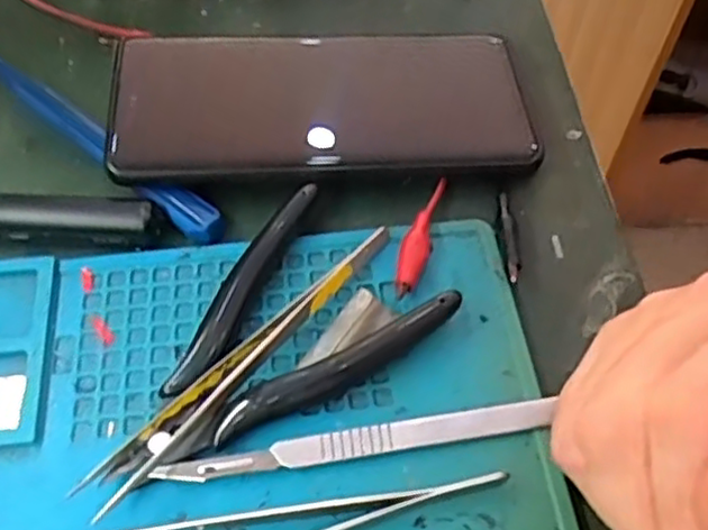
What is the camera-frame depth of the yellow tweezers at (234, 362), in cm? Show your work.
Edge pixels: (108, 475), (380, 227)
Physical size across the view ≈ 12.1 cm
Apparent size = sqrt((380 - 108)^2 + (475 - 227)^2) = 368 px
Focal length ≈ 750 px
Depth = focal length * physical size / apparent size = 750 * 12.1 / 368 = 24.7 cm
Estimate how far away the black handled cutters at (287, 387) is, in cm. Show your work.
Edge pixels: (106, 475), (459, 292)
Physical size across the view ≈ 13.1 cm
Apparent size = sqrt((459 - 106)^2 + (475 - 292)^2) = 398 px
Depth = focal length * physical size / apparent size = 750 * 13.1 / 398 = 24.7 cm
